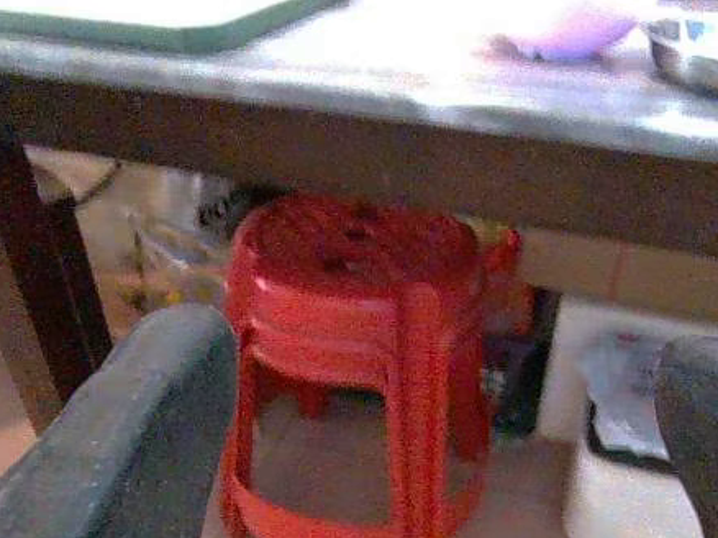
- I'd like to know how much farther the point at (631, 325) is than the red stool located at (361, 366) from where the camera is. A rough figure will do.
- 0.21 meters more distance.
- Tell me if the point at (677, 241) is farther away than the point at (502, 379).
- no
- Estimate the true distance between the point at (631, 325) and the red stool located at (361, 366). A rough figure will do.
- Around 0.45 meters.
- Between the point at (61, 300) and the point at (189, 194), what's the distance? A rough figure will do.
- 0.32 meters
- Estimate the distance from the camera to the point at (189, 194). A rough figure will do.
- Close to 1.07 meters.
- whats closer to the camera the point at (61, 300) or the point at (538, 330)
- The point at (61, 300), it seems.
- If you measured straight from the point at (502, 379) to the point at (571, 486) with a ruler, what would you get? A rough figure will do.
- Somewhere around 0.24 meters.
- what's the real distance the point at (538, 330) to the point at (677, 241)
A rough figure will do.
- Around 0.70 meters, point to point.
